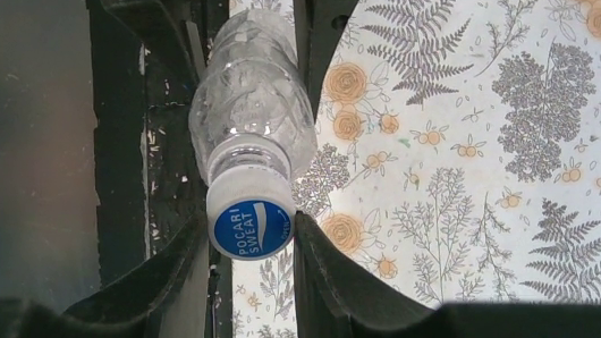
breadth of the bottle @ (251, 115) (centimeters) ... 5.4
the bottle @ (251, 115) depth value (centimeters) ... 17.8
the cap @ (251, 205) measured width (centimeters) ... 2.8
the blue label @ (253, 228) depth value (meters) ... 0.143
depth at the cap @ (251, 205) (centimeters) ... 13.9
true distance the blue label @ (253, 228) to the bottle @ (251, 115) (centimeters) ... 5.4
